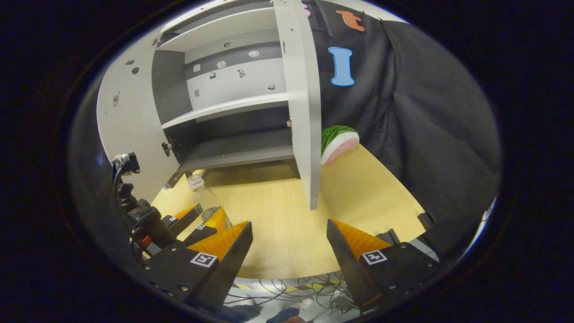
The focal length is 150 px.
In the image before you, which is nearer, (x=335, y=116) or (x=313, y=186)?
(x=313, y=186)

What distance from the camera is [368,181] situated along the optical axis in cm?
50.9

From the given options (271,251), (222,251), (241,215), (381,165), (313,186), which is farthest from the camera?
(381,165)

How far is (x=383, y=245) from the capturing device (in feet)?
0.252

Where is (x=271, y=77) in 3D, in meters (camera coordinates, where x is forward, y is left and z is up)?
(0.560, 0.077, 0.473)

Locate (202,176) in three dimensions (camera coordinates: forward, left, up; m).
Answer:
(0.628, 0.432, -0.066)

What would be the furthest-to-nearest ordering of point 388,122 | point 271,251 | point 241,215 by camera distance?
point 388,122
point 241,215
point 271,251

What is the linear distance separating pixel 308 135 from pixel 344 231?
0.147 m

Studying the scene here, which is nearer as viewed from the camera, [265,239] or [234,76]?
[265,239]

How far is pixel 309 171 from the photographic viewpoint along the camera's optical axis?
0.748ft

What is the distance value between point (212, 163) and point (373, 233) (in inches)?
24.86

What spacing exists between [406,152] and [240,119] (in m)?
1.088

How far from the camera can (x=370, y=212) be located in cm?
39.2

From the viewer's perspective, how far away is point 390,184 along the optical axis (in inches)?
18.60

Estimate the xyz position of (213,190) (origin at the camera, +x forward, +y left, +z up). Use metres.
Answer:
(0.540, 0.315, -0.124)

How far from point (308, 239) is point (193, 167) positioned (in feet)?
1.707

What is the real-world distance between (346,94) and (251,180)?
0.759 m

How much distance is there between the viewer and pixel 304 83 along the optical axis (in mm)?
154

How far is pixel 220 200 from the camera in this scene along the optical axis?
0.494 metres

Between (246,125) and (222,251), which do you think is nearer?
(222,251)

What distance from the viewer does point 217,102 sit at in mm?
597

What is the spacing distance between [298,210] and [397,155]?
909 millimetres

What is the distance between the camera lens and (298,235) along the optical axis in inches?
14.33
